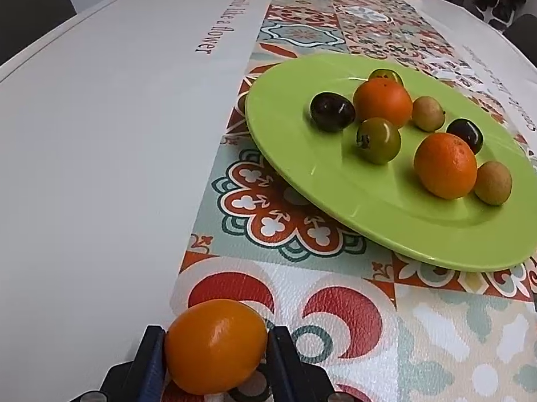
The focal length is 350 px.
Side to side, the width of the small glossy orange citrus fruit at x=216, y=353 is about 3 cm.
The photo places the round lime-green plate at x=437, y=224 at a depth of 16 cm.
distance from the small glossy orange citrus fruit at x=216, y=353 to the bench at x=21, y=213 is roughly 15 cm
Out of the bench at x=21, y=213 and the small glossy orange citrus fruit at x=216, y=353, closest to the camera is the small glossy orange citrus fruit.
